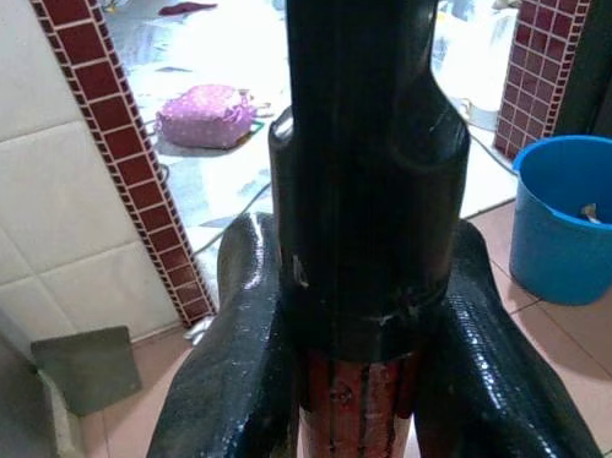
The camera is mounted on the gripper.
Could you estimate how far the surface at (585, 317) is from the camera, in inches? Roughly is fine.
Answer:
About 38 in
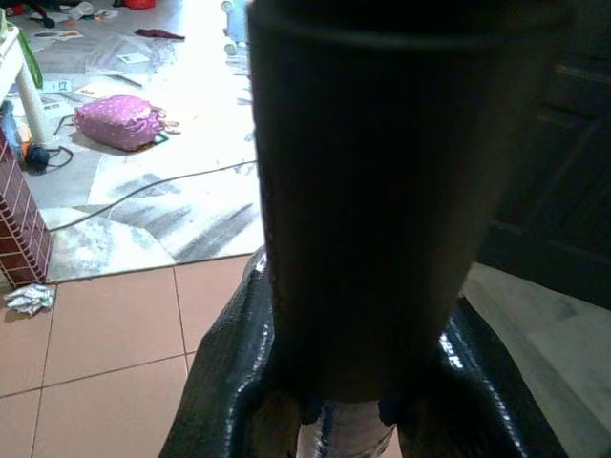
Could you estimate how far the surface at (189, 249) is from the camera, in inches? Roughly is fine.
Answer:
About 44 in
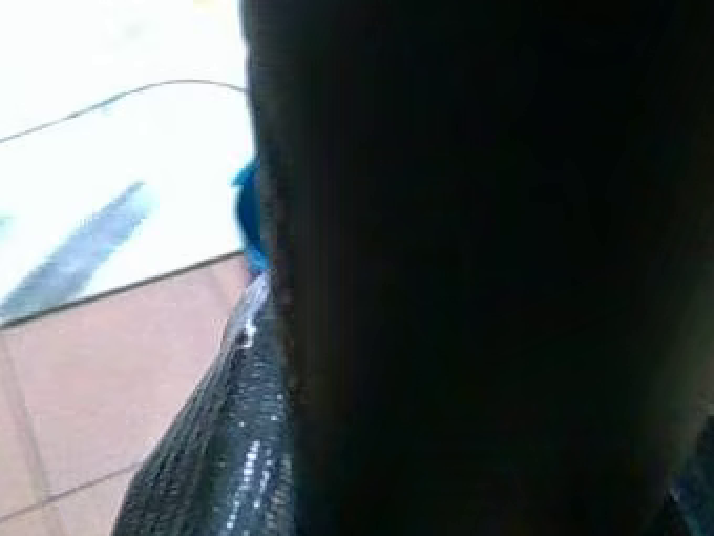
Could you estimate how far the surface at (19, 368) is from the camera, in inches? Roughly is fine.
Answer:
About 42 in
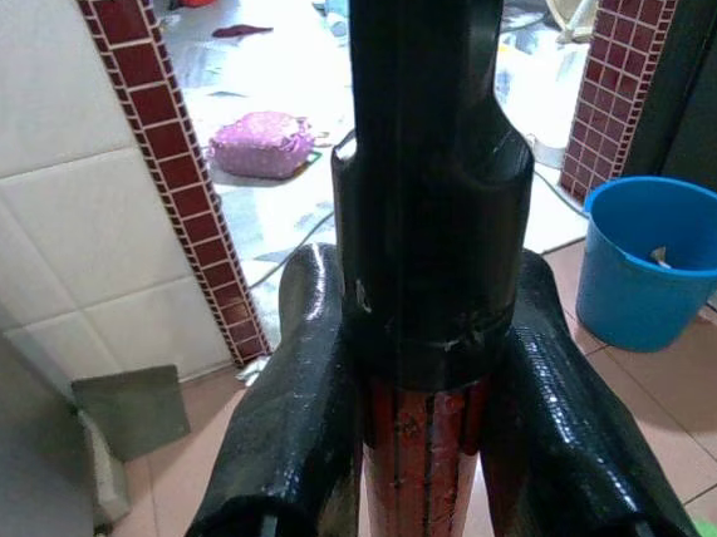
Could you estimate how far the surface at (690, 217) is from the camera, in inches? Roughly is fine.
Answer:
About 37 in
